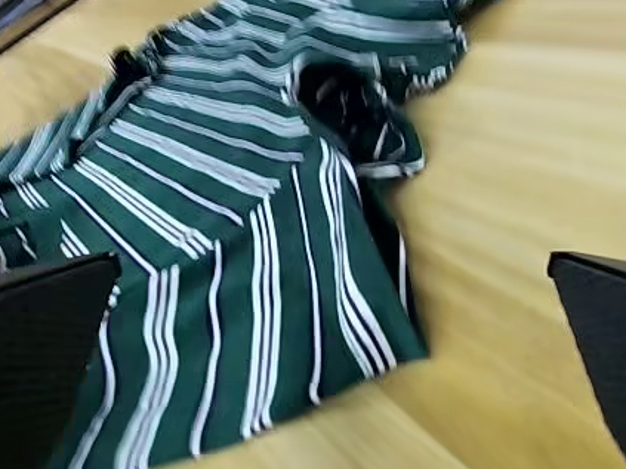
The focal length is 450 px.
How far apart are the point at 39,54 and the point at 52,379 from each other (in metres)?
0.734

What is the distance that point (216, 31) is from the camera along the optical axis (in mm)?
354

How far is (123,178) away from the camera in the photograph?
26.7cm

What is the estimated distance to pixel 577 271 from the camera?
0.080m

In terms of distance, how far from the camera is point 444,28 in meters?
0.191

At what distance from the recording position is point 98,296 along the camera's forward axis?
91mm

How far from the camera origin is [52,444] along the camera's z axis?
7.7 cm

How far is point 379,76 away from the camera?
184mm

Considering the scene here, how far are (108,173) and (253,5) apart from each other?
0.172m

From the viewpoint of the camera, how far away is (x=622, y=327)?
2.67 inches

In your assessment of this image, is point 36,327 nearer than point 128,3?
Yes

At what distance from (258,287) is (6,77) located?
69.5cm

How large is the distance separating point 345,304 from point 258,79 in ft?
0.569

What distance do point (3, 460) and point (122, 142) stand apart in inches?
10.67

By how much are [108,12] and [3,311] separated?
0.687m

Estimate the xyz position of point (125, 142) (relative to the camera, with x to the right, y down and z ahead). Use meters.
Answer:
(-0.124, -0.061, 0.303)

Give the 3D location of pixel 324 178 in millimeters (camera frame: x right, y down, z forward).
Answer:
(4, -20, 161)

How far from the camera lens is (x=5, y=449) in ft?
0.216

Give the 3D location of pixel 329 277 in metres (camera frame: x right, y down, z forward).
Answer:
(0.005, 0.013, 0.137)
